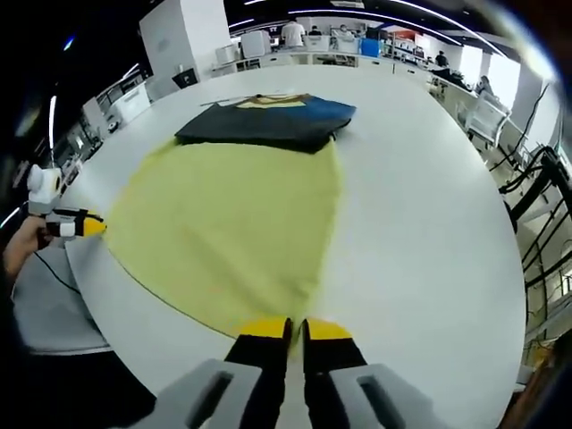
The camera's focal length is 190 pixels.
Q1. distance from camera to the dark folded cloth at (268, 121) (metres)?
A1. Roughly 0.27 metres from the viewpoint.

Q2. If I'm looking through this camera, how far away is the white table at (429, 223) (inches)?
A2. The depth is 6 inches.

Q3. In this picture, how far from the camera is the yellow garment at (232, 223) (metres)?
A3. The yellow garment at (232, 223) sits about 0.17 metres away.

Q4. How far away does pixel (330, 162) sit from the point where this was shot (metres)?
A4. The camera is 0.20 metres from pixel (330, 162).

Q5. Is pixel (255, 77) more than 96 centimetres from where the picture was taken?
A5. No

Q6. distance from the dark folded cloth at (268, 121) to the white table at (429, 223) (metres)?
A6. I get 0.27 metres.

